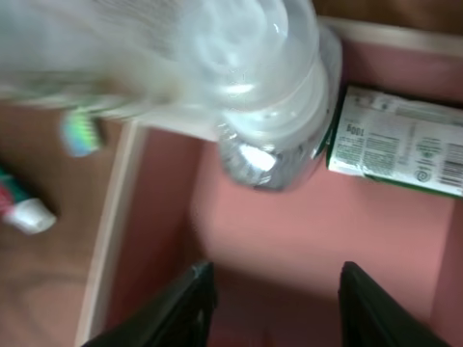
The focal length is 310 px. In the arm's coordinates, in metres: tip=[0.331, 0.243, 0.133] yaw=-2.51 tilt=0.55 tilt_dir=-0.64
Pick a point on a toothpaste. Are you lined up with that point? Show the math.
Toothpaste: at (21, 210)
Going straight down, the gripper lands at: (306, 236)
Gap right in the picture ≈ -0.231 m
Gap up in the picture ≈ 0.016 m
Picture right, in the arm's axes = (cos(yaw), sin(yaw)) = (cos(-2.51), sin(-2.51)) = (-0.807, -0.590)
Picture up, in the arm's axes = (-sin(yaw), cos(yaw)) = (0.590, -0.807)
Move = gap right × picture right + gap up × picture up = -0.231 × (-0.807, -0.590) + 0.016 × (0.590, -0.807) = (0.196, 0.123) m
Target = tip + move = (0.331, 0.243) + (0.196, 0.123) = (0.527, 0.366) m
Distance to move = √(0.196² + 0.123²) = 0.231 m
Lined up (within 0.02 m)? 0.231 ≥ 0.02, so no
